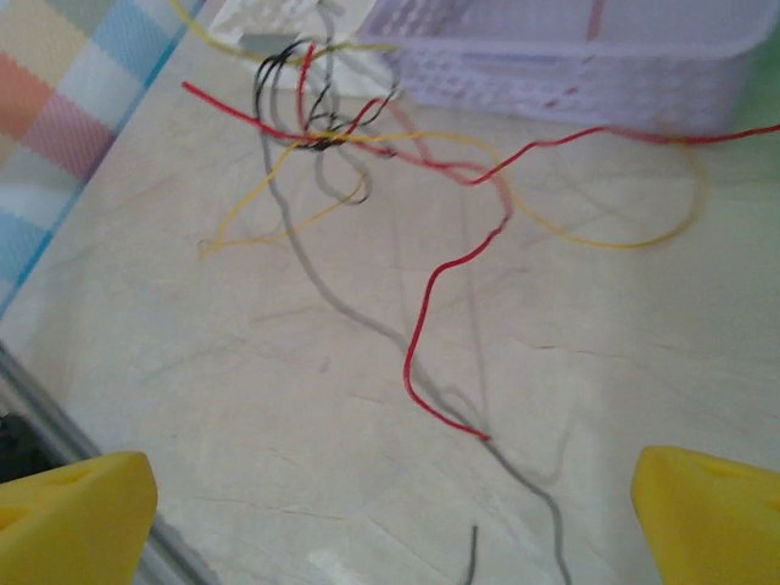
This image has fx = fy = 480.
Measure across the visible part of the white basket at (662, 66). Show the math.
Actual size ≈ 22.4 cm
Opposite edges: (400, 67), (750, 67)
Apparent size = 750 - 400 = 350 px
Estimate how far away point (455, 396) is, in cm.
30.2
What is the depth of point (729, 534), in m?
0.069
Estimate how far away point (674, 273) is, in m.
0.270
